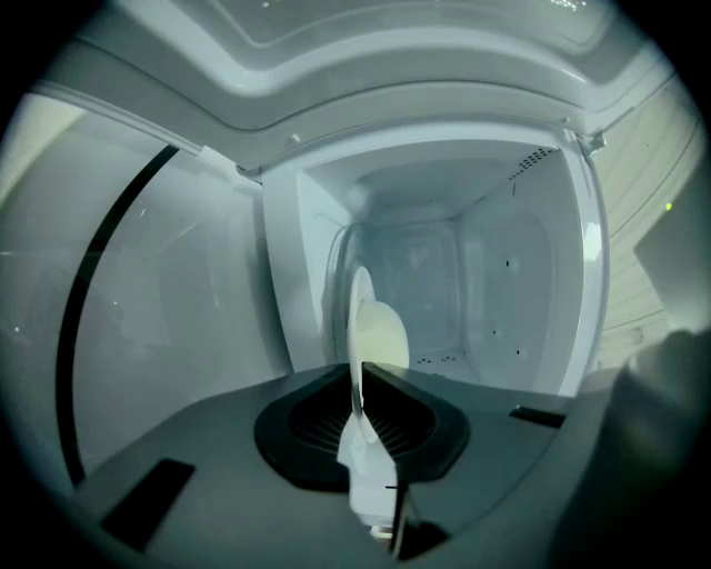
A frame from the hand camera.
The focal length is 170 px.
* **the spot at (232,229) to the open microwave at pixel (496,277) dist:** 297 mm.
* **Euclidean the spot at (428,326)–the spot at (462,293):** 96 mm.
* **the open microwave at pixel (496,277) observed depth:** 196 mm.
